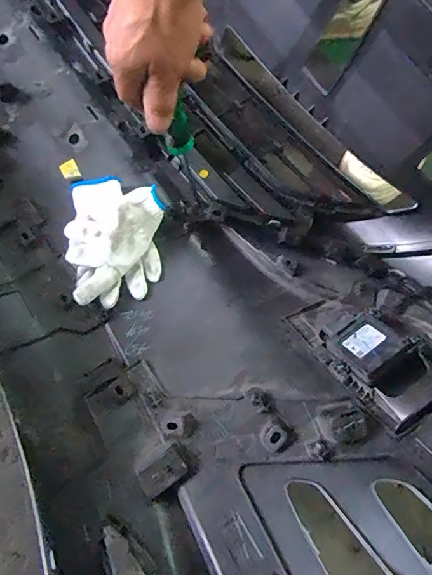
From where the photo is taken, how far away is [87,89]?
2.244ft

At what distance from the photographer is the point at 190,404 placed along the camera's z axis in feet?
1.609

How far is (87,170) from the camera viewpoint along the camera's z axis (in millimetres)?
662

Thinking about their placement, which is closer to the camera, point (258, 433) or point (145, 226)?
point (258, 433)

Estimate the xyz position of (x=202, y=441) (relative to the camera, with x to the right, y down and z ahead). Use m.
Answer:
(-0.015, 0.164, 0.455)

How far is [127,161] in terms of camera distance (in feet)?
2.166

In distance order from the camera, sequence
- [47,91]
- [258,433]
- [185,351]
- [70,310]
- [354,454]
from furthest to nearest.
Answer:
[47,91] > [70,310] > [185,351] > [258,433] > [354,454]

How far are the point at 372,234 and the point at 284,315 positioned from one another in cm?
16.6

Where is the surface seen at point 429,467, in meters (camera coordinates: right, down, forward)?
(0.186, 0.156, 0.372)

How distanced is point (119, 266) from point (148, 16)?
334 mm

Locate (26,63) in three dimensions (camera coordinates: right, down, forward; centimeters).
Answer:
(-31.2, -36.9, 70.4)

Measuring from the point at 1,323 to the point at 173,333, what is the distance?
0.230 m

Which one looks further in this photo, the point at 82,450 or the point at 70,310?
the point at 70,310

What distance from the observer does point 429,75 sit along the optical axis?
453mm

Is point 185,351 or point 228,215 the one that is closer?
point 185,351

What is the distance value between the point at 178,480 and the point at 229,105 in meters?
0.518

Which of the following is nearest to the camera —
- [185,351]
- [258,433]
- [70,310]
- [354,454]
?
[354,454]

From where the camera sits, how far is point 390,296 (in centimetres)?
50.9

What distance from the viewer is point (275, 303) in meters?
0.553

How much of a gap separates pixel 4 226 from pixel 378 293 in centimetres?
53.0

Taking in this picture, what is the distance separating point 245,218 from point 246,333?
0.170 m

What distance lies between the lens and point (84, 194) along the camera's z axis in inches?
24.63

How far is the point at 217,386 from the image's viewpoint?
0.496 m
